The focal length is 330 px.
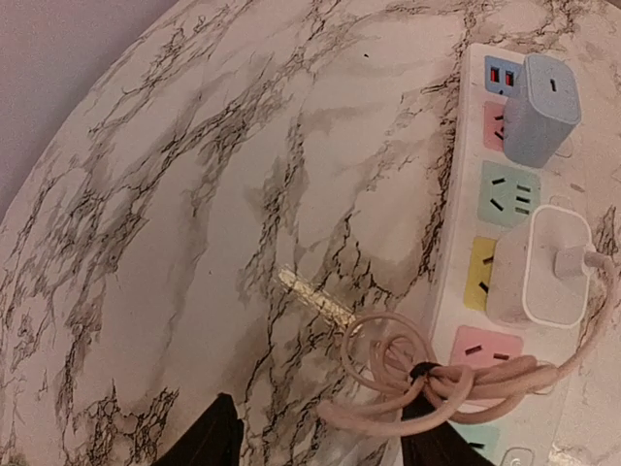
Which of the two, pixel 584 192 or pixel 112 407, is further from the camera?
pixel 112 407

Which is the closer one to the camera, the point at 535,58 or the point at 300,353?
the point at 535,58

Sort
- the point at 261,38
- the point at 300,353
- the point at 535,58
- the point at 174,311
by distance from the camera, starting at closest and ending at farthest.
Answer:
1. the point at 535,58
2. the point at 300,353
3. the point at 174,311
4. the point at 261,38

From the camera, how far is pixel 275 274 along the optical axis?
18.7cm

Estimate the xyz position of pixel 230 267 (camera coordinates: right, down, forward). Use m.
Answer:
(-0.052, 0.017, 0.193)

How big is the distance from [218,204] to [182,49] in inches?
7.58

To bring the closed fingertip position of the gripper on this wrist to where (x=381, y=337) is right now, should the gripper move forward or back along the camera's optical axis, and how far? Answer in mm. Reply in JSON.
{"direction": "forward", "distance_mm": 72}

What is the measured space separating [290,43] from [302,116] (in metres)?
0.09

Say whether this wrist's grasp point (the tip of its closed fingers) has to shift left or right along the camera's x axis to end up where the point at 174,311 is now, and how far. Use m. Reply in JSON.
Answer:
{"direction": "left", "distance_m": 0.091}

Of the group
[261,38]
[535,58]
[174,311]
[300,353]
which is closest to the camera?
[535,58]

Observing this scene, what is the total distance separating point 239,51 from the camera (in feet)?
0.82

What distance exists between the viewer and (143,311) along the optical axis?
196 millimetres

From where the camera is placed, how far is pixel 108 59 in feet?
0.99

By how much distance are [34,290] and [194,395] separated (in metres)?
0.20

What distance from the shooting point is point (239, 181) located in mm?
209

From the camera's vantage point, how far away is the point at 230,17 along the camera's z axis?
0.898ft

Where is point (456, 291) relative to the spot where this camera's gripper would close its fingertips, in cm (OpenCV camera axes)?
(6.1, -3.0, 4.3)

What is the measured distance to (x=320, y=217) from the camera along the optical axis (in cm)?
19.1

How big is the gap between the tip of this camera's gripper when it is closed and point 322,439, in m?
0.08

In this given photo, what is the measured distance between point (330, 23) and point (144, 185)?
206 millimetres

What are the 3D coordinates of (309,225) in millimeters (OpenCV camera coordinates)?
(-4, -8, 191)

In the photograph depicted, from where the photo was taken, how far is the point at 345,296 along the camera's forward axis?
6.90 inches

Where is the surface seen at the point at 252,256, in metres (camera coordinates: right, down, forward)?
(-0.038, 0.010, 0.192)

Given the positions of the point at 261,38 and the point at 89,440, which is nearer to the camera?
the point at 89,440

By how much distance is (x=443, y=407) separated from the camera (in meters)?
0.07

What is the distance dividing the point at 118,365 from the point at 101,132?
8.53 inches

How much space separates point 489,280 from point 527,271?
4.2cm
